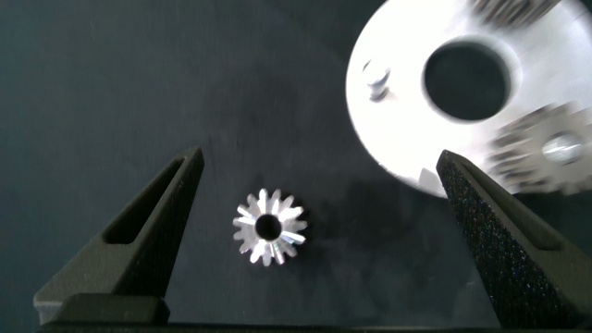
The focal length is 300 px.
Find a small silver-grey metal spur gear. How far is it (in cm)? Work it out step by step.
Pixel: (270, 225)
Edge pixels: (267, 266), (271, 194)
Apparent span = √((271 − 267)² + (266 − 194)²) = 72 px
True span ≈ 4.0 cm
Depth = focal length × true span ÷ apparent span = 300 × 4.0 ÷ 72 = 16.7 cm
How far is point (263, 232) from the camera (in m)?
0.17
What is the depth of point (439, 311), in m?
0.17
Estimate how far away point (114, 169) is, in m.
0.21
